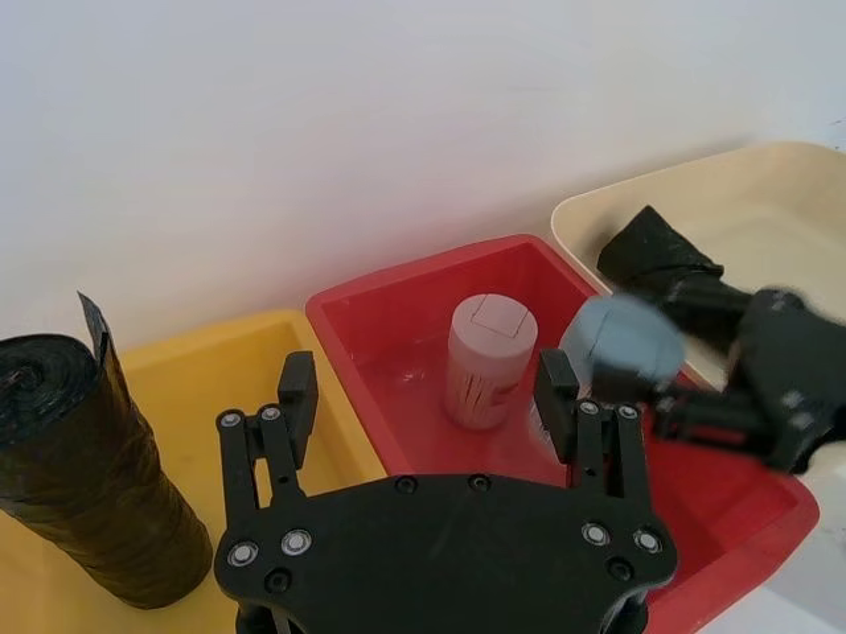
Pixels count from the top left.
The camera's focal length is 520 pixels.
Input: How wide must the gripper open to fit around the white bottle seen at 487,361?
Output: Measured across, the white bottle seen at 487,361 comes to 4.8 cm.
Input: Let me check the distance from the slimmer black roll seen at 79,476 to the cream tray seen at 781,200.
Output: distance from the slimmer black roll seen at 79,476 to the cream tray seen at 781,200 is roughly 68.8 cm
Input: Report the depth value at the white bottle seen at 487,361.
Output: By my estimate, the white bottle seen at 487,361 is 29.7 cm from the camera.
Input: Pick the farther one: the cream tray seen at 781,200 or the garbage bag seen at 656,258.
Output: When the cream tray seen at 781,200 and the garbage bag seen at 656,258 are compared by camera distance, the farther is the cream tray.
